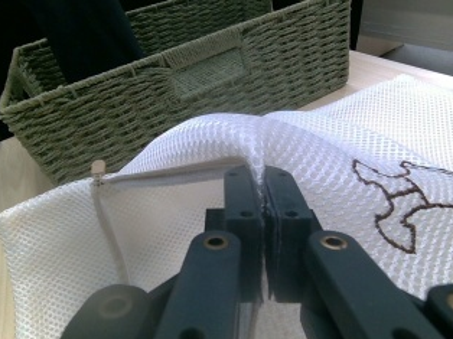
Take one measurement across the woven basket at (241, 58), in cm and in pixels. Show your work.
Physical span ≈ 37.4 cm
Edges: (9, 126), (347, 20)
Apparent span = √((347 - 9)² + (126 - 20)²) = 354 px
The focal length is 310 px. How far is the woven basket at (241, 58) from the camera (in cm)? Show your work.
Depth = focal length × physical span / apparent span = 310 × 37.4 / 354 = 32.8 cm
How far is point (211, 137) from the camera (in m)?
0.17
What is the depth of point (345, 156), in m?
0.19
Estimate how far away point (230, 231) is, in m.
0.08
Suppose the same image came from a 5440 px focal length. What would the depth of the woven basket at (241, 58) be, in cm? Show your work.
Depth = focal length × physical span / apparent span = 5440 × 37.4 / 354 = 574.7 cm
